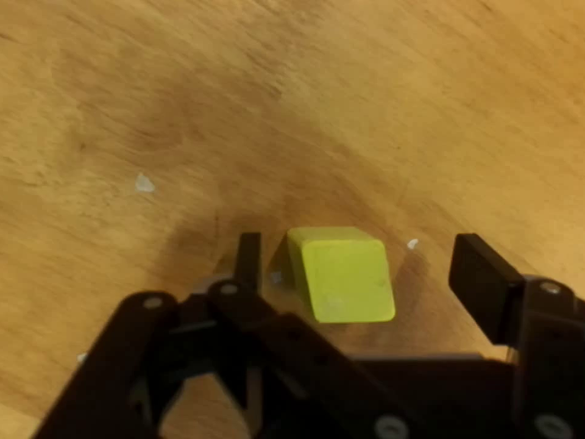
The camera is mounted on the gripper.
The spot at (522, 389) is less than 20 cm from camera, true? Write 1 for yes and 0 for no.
1
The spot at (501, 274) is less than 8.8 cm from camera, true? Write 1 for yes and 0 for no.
0
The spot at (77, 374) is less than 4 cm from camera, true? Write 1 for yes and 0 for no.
0
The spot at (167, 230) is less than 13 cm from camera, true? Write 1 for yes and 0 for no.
0
